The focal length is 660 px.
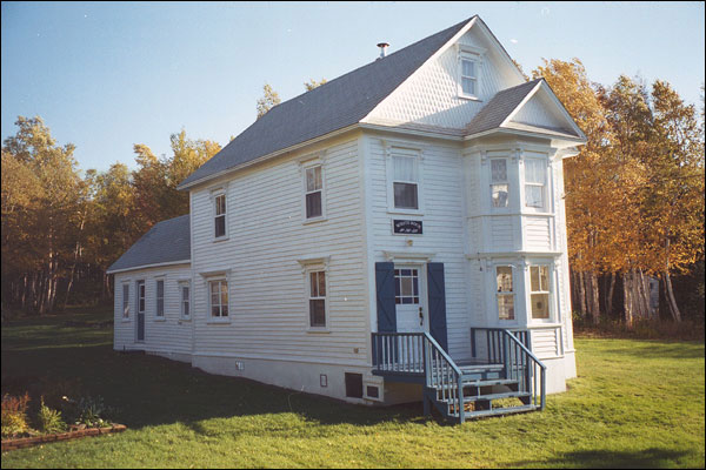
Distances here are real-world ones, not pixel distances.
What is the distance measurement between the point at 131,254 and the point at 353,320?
1569 centimetres

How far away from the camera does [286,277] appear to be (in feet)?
55.6

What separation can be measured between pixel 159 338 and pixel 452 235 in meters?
13.1

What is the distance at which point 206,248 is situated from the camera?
68.2ft

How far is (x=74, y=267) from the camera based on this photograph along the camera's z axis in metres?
46.0

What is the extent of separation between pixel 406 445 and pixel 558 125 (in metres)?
9.71

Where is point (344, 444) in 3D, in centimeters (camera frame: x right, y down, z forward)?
(-14, 341, 1066)

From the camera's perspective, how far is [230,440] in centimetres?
1080

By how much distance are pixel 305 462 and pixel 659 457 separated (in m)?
5.38

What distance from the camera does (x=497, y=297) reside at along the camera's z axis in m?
15.6

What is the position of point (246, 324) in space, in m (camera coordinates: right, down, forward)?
(-3.02, 2.55, 18.64)

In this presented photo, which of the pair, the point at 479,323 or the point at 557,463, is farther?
the point at 479,323

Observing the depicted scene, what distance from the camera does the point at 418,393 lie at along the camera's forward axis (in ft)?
46.6

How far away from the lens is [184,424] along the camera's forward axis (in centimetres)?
1190

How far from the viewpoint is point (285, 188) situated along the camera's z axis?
17109 millimetres

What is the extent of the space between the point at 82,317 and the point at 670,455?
36578mm

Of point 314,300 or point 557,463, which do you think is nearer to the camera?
point 557,463

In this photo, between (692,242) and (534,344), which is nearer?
(534,344)

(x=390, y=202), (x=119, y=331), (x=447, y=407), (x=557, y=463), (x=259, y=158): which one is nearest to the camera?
(x=557, y=463)

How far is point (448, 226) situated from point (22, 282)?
25.6m

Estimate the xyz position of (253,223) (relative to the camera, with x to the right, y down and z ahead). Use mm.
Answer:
(-2780, -313, 18375)

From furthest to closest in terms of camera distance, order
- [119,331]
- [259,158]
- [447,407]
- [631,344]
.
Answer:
[119,331] → [631,344] → [259,158] → [447,407]

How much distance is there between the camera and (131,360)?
2233 centimetres
